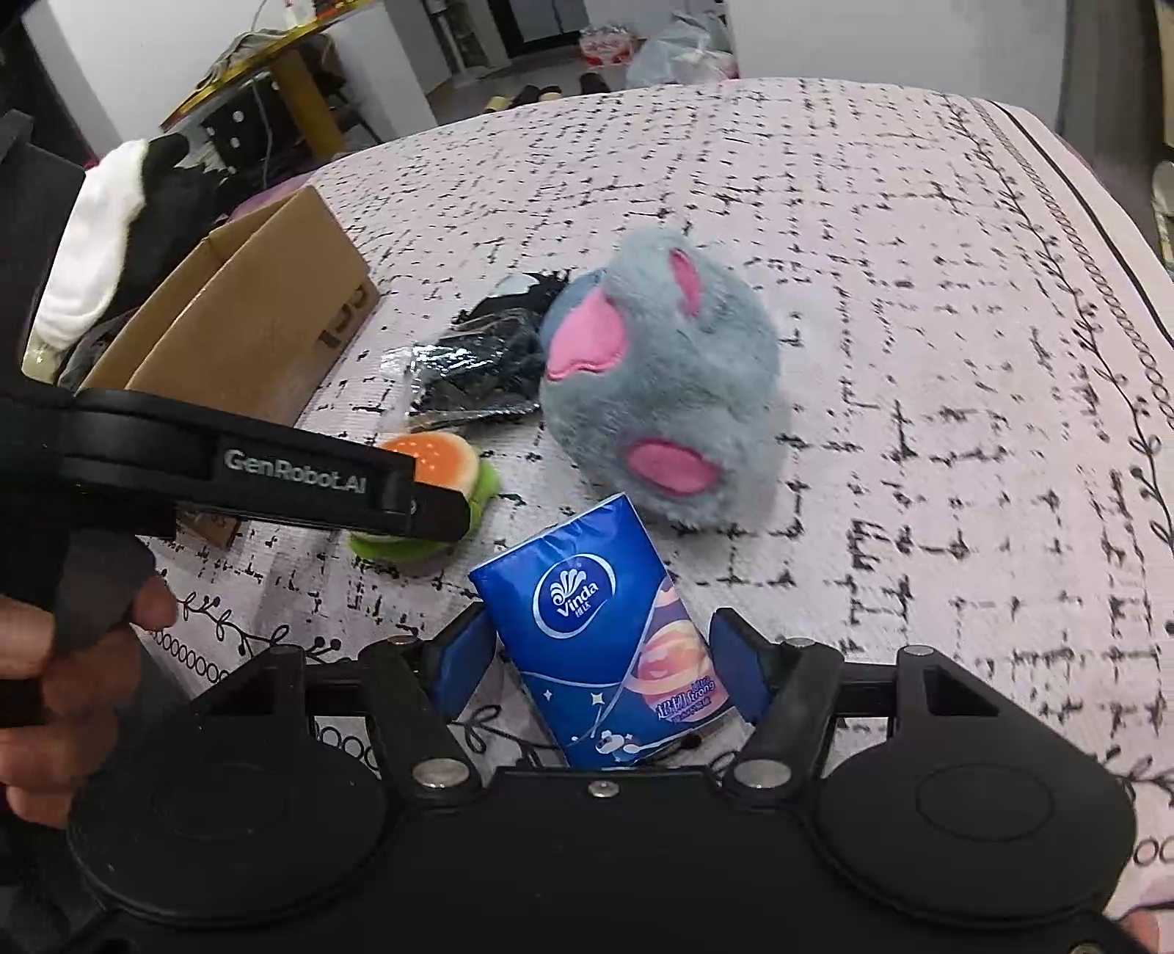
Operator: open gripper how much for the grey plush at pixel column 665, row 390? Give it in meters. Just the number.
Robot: 0.081
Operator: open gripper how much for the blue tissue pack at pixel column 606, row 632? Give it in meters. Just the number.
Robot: 0.046
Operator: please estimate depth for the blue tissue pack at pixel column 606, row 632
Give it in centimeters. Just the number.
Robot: 13.2
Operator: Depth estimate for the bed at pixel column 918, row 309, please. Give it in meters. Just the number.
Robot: 0.229
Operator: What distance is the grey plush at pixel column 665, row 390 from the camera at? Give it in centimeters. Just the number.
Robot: 15.2
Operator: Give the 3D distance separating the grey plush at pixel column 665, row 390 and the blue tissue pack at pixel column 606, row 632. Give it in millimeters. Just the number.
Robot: 68
